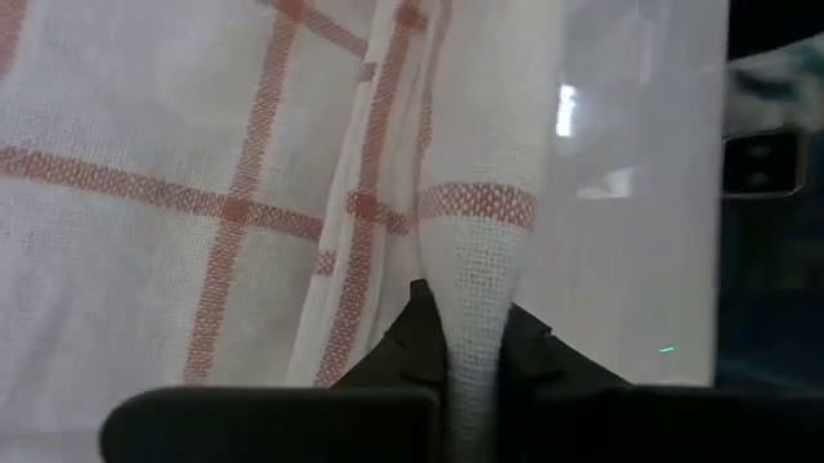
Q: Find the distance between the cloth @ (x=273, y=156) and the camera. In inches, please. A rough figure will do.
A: 5
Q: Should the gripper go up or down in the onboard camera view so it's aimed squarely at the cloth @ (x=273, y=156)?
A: up
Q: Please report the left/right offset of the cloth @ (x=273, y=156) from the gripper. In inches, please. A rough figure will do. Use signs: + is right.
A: -2
